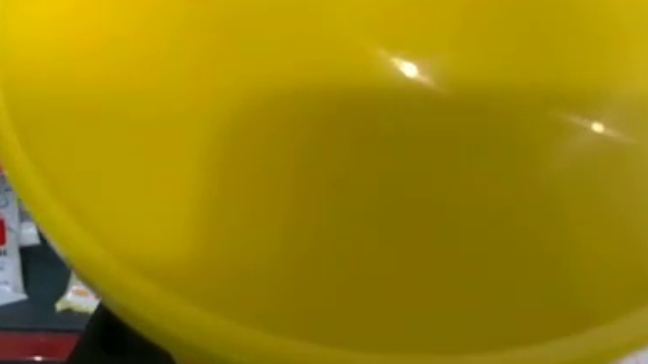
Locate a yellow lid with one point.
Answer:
[386, 119]

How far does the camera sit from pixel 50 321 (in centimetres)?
66.9

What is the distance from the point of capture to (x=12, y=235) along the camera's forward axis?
2.232ft

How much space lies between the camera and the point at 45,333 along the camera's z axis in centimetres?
66.5

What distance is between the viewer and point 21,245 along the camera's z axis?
0.69m
